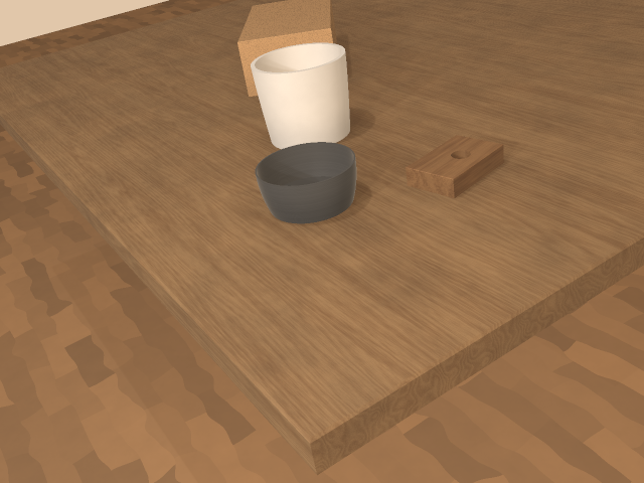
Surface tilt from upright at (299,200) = 6°
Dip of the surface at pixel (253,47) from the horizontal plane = 90°
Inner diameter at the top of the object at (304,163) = 87 millimetres
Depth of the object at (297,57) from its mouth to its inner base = 84 millimetres
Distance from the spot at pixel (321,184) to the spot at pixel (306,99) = 159 millimetres
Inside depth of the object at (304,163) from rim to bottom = 33 millimetres
